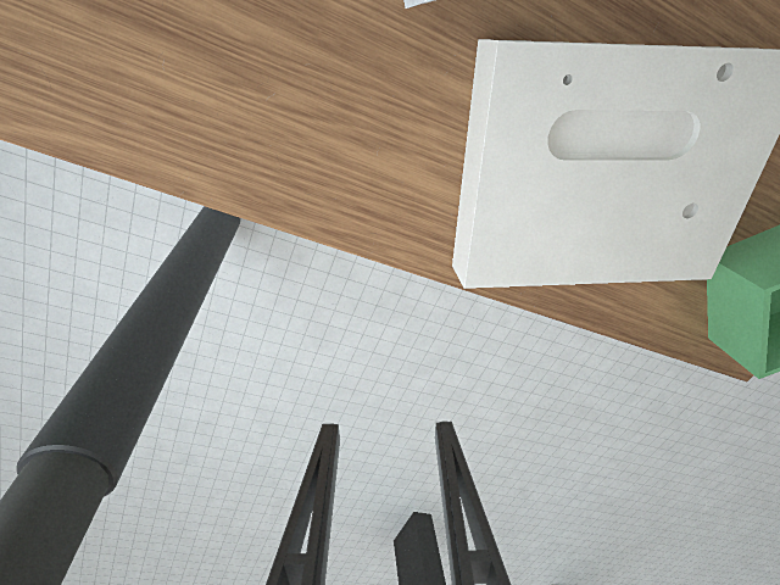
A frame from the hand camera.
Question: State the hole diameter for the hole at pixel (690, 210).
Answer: 13 mm

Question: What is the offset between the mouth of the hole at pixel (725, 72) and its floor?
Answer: 7 mm

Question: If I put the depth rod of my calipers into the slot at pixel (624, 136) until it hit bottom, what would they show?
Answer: 6 mm

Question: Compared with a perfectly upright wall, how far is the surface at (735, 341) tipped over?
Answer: 0°

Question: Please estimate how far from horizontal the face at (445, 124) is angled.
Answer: 0°

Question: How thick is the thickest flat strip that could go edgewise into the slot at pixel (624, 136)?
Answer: 33 mm

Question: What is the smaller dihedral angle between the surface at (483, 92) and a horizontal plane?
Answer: 90°

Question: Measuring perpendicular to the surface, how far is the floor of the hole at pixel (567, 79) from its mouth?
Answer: 7 mm

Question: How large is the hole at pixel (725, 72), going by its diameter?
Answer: 11 mm

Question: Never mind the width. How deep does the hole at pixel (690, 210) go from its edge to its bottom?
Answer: 5 mm

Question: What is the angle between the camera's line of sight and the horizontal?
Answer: 58°

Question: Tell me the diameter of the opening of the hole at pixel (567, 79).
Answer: 6 mm

